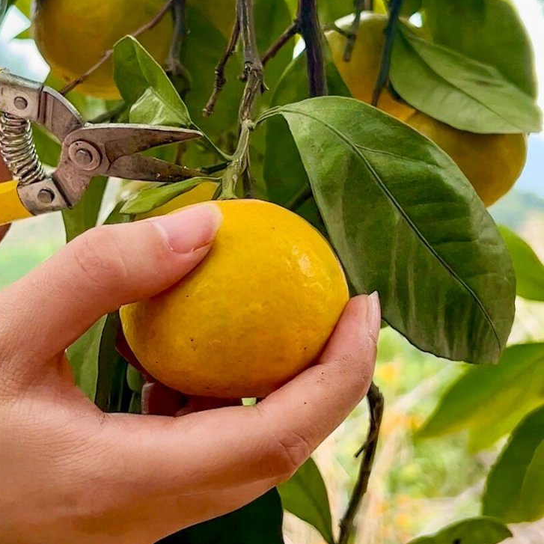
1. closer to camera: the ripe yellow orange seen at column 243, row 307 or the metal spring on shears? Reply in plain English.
Comparing how far the ripe yellow orange seen at column 243, row 307 and the metal spring on shears are from the camera, the nearer is the ripe yellow orange.
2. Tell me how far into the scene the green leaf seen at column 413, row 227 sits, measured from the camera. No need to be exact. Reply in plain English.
The green leaf seen at column 413, row 227 sits 355 millimetres from the camera.
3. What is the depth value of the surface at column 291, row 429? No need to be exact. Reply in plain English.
The z-distance from the camera to the surface at column 291, row 429 is 332 millimetres.
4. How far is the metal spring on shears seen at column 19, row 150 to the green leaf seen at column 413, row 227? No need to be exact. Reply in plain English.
The straight-line distance between the metal spring on shears seen at column 19, row 150 and the green leaf seen at column 413, row 227 is 150 millimetres.
